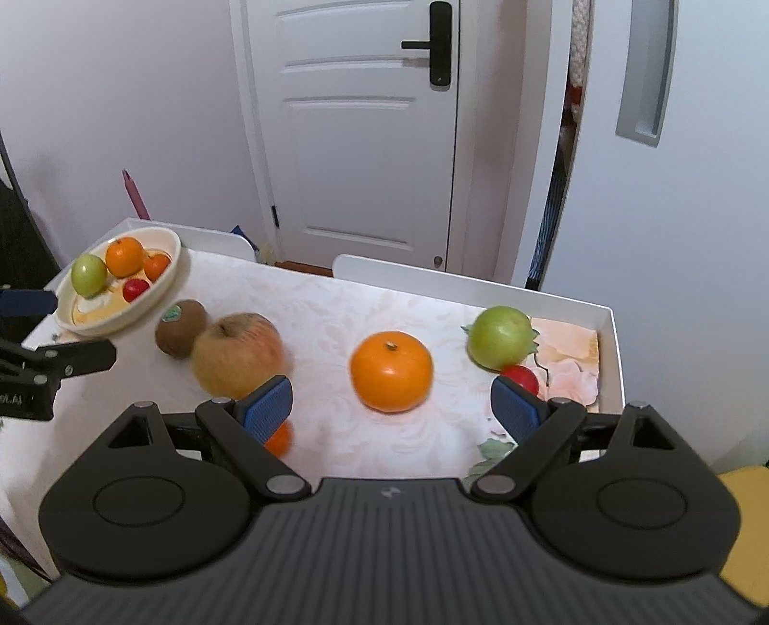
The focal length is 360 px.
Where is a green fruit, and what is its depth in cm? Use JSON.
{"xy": [503, 335], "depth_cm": 26.5}
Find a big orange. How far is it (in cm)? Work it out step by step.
Pixel: (390, 368)
Opposite edges: (350, 371), (432, 371)
Size in pixels = 432 - 350 = 82 px
Real size: about 5.8 cm
Distance = focal length * real size / size in pixels = 360 * 5.8 / 82 = 25.5 cm
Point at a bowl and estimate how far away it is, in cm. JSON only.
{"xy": [156, 239], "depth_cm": 42.4}
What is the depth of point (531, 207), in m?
0.331
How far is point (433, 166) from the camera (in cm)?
115.4
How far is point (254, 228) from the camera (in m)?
1.499
